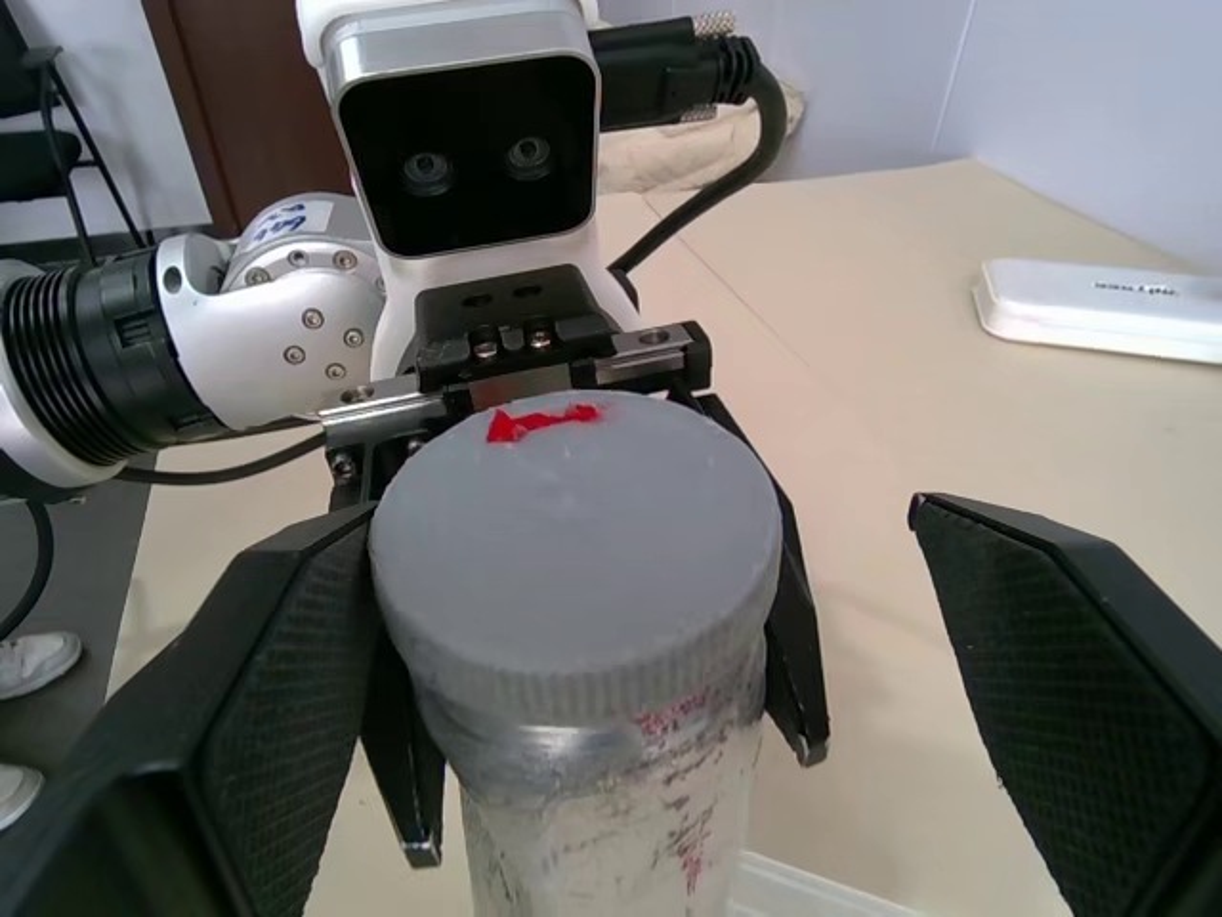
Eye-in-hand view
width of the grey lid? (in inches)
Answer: about 1.8 inches
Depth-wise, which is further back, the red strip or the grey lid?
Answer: the red strip
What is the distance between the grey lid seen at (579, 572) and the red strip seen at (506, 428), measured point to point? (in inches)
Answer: about 1.1 inches
